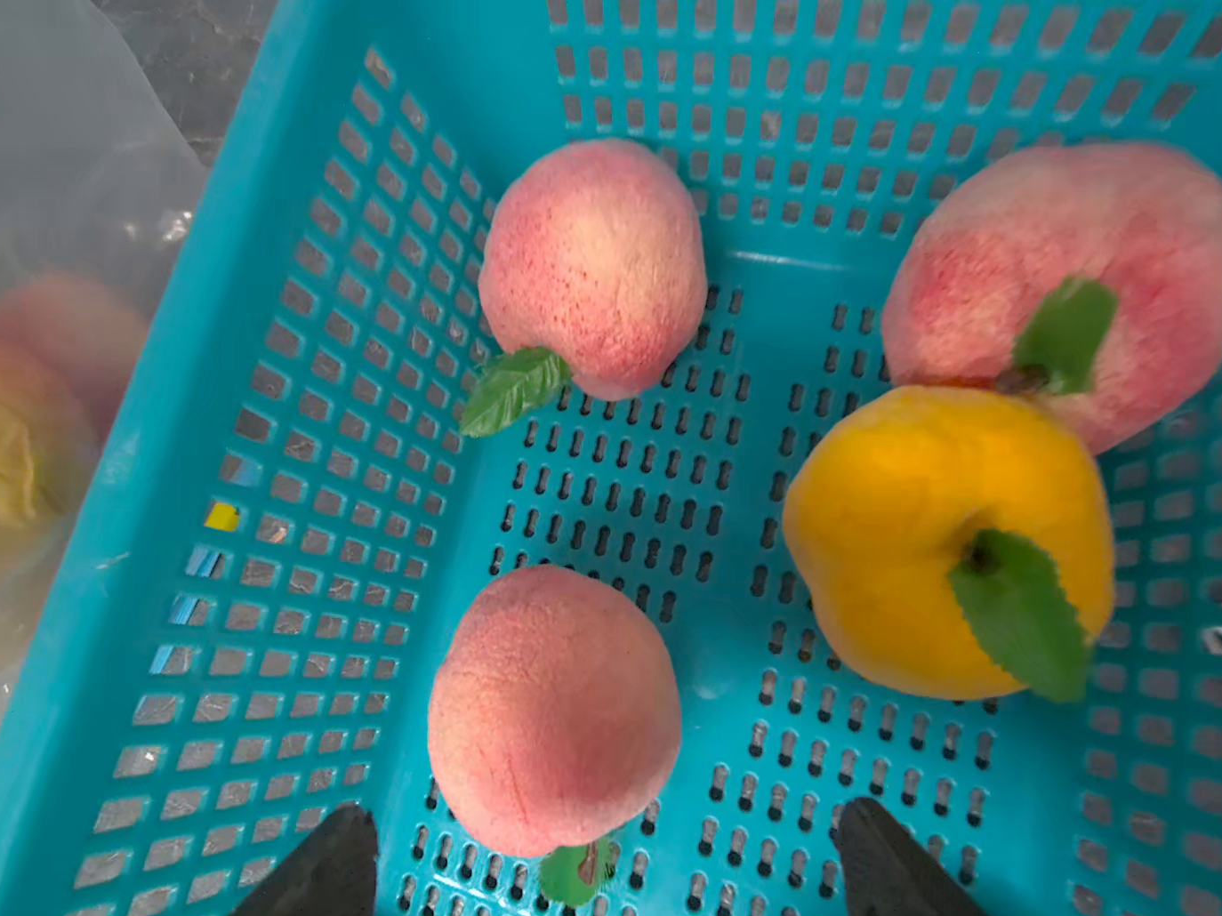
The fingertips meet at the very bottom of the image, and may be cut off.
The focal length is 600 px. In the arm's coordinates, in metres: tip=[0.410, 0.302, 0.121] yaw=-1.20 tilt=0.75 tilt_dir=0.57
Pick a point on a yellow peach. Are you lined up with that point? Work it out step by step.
Yellow peach: pixel (900, 518)
Where the gripper would land, going straight down: (647, 799)
Offset right in the picture ≈ 0.061 m
Offset up in the picture ≈ 0.061 m
Picture right, in the arm's axes = (cos(yaw), sin(yaw)) = (cos(-1.20), sin(-1.20)) = (0.362, -0.932)
Picture up, in the arm's axes = (-sin(yaw), cos(yaw)) = (0.932, 0.362)
Move = offset right × picture right + offset up × picture up = 0.061 × (0.362, -0.932) + 0.061 × (0.932, 0.362) = (0.079, -0.035) m
Target = tip + move = (0.410, 0.302) + (0.079, -0.035) = (0.489, 0.267) m
Distance to move = √(0.079² + (-0.035)²) = 0.086 m
Lined up (within 0.02 m)? 0.086 ≥ 0.02, so no
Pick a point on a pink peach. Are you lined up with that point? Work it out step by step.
Pink peach: pixel (552, 712)
Where the gripper would land, going straight down: (647, 799)
Offset right in the picture ≈ -0.021 m
Offset up in the picture ≈ 0.019 m
Picture right, in the arm's axes = (cos(yaw), sin(yaw)) = (cos(-1.20), sin(-1.20)) = (0.362, -0.932)
Picture up, in the arm's axes = (-sin(yaw), cos(yaw)) = (0.932, 0.362)
Move = offset right × picture right + offset up × picture up = -0.021 × (0.362, -0.932) + 0.019 × (0.932, 0.362) = (0.010, 0.026) m
Target = tip + move = (0.410, 0.302) + (0.010, 0.026) = (0.420, 0.328) m
Distance to move = √(0.010² + 0.026²) = 0.028 m
Lined up (within 0.02 m)? 0.028 ≥ 0.02, so no
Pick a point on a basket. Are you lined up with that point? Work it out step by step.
Basket: pixel (318, 278)
Where the gripper would land, going straight down: (647, 799)
Offset right in the picture ≈ -0.079 m
Offset up in the picture ≈ 0.118 m
Picture right, in the arm's axes = (cos(yaw), sin(yaw)) = (cos(-1.20), sin(-1.20)) = (0.362, -0.932)
Picture up, in the arm's axes = (-sin(yaw), cos(yaw)) = (0.932, 0.362)
Move = offset right × picture right + offset up × picture up = -0.079 × (0.362, -0.932) + 0.118 × (0.932, 0.362) = (0.081, 0.116) m
Target = tip + move = (0.410, 0.302) + (0.081, 0.116) = (0.491, 0.418) m
Distance to move = √(0.081² + 0.116²) = 0.141 m
Lined up (within 0.02 m)? 0.141 ≥ 0.02, so no
